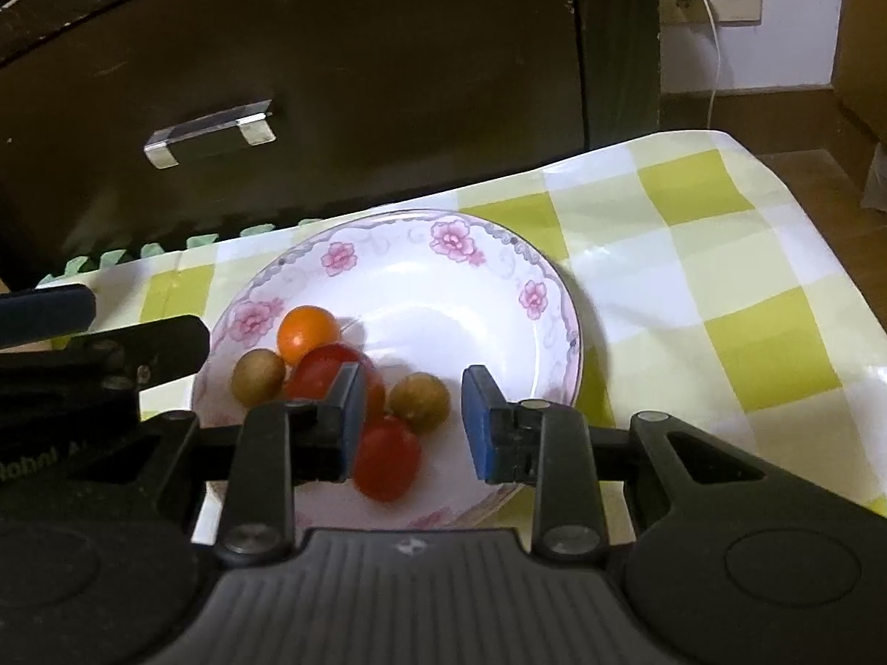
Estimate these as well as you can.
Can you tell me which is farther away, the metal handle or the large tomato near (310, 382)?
metal handle
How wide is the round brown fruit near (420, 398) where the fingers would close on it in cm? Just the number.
2.6
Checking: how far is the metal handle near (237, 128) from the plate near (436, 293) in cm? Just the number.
15.1
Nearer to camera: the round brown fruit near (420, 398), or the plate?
round brown fruit
